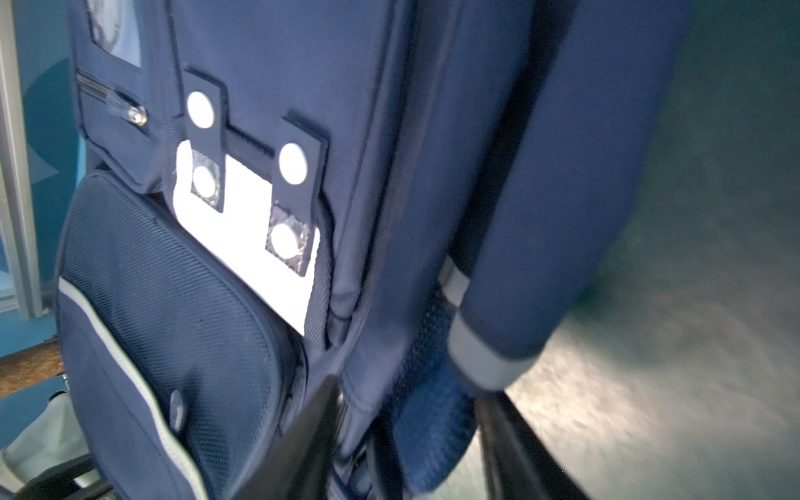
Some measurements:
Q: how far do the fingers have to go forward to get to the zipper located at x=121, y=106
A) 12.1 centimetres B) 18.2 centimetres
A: A) 12.1 centimetres
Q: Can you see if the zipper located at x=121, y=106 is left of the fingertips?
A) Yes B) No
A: A) Yes
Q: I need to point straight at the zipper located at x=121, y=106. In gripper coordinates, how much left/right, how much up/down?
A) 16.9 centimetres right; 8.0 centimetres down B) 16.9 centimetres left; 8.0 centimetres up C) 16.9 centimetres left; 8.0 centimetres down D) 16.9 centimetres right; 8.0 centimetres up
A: B) 16.9 centimetres left; 8.0 centimetres up
